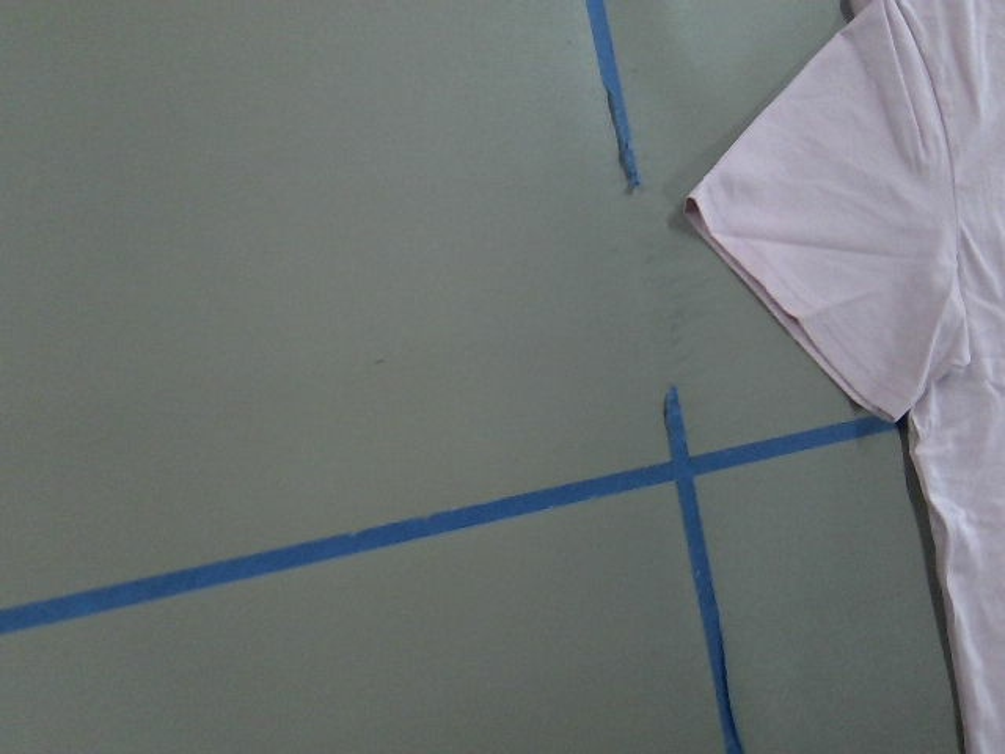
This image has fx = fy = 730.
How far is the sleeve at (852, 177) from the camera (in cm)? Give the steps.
Real size ≈ 15.4 cm
Edges: (779, 97), (962, 298)
Size in pixels = √((962 − 779)² + (298 − 97)²) = 272 px
Distance from the camera = focal length × real size ÷ size in pixels = 730 × 15.4 ÷ 272 = 41.3 cm
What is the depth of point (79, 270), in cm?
32.2
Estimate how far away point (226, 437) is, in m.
0.330
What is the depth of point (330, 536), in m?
0.337
